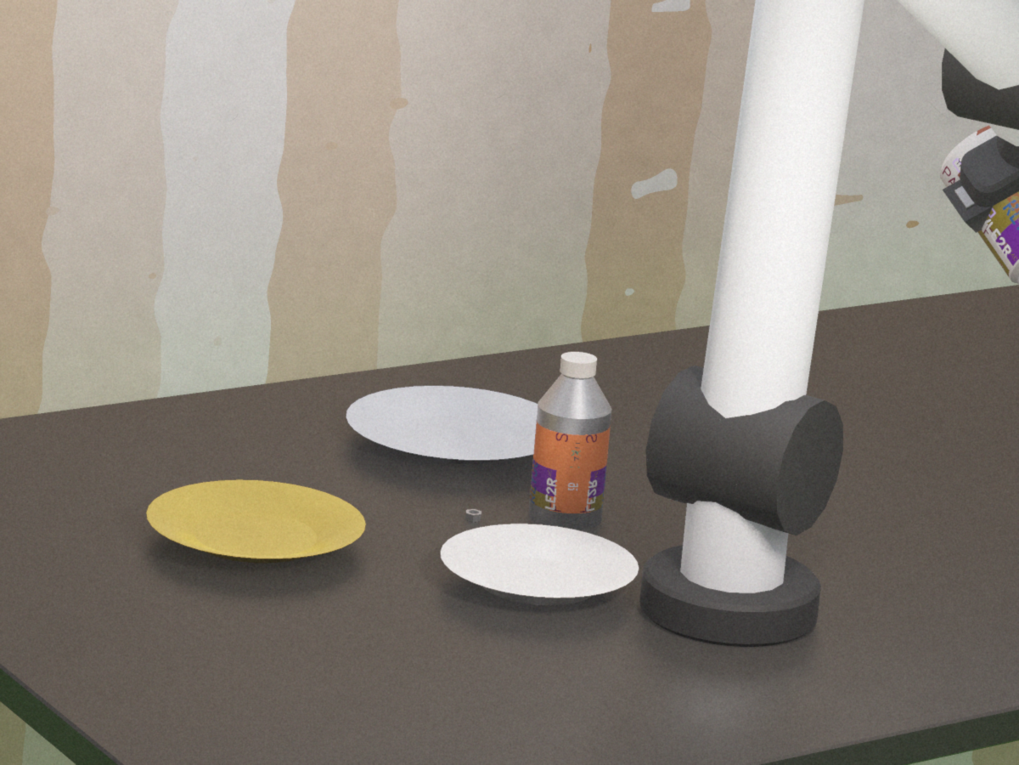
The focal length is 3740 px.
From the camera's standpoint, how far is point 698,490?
292.9 cm

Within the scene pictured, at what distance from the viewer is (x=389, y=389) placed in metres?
3.406

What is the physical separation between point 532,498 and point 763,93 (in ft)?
1.565

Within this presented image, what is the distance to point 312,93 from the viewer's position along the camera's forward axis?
11.618ft

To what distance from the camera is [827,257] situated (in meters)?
3.967

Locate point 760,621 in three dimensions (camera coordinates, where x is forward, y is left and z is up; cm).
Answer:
(292.7, -19.6, -18.7)

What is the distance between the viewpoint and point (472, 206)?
12.095ft

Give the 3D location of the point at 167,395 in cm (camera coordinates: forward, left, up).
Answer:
(355.5, 32.5, -1.3)

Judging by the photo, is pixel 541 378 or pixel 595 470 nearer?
pixel 595 470

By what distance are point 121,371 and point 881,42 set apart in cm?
92.0

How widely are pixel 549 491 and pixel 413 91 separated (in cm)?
60.5

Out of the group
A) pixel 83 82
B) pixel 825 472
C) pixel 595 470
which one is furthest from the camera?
pixel 83 82

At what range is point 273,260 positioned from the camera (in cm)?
357.5

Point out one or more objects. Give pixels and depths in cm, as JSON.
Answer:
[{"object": "bottle", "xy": [571, 448], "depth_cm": 312.8}]

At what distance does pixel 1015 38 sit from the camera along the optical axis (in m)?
2.968

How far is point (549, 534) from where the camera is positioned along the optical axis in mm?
3092

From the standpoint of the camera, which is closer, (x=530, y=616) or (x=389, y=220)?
(x=530, y=616)

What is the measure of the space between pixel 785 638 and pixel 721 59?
3.315ft
